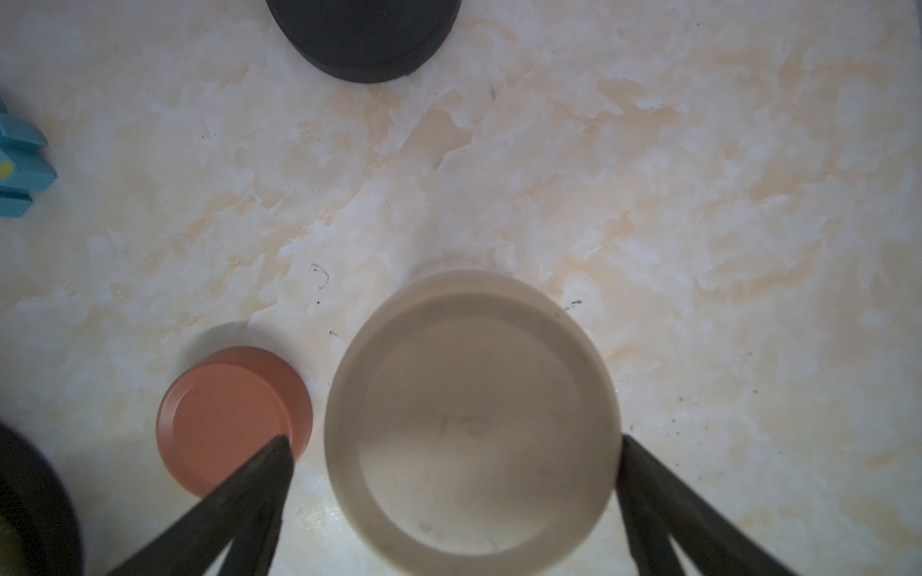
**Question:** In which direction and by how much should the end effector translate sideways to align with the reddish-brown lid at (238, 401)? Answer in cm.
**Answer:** left: 12.1

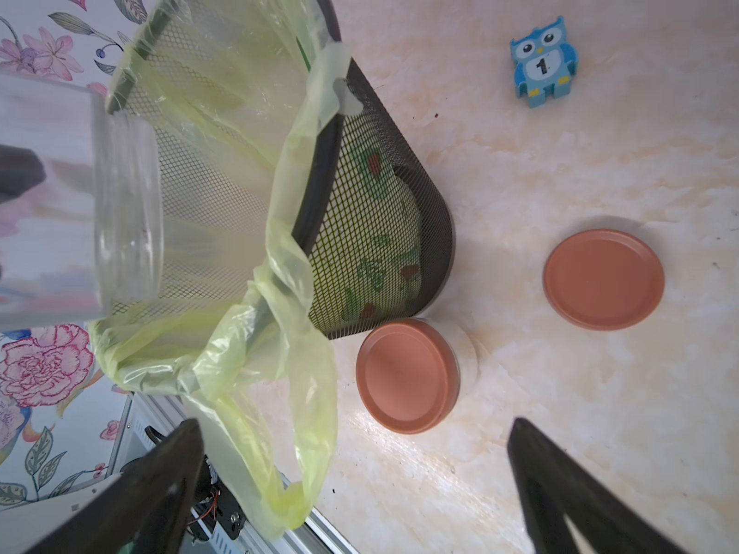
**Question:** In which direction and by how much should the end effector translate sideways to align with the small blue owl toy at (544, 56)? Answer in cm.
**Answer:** right: 18.5

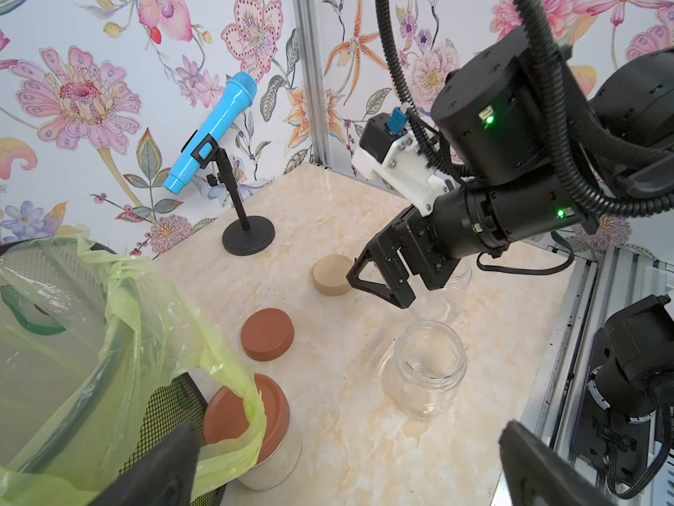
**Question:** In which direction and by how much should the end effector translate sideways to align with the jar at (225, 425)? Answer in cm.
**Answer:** left: 12.4

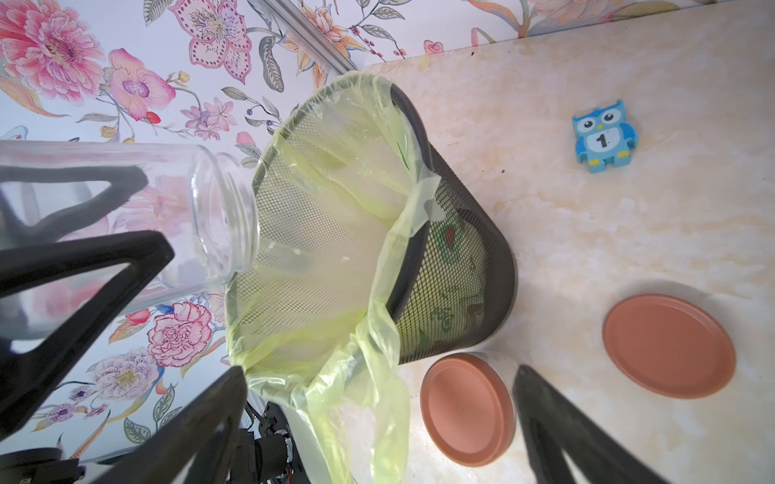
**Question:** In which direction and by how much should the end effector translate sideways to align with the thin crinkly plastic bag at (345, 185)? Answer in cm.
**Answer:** left: 4.1

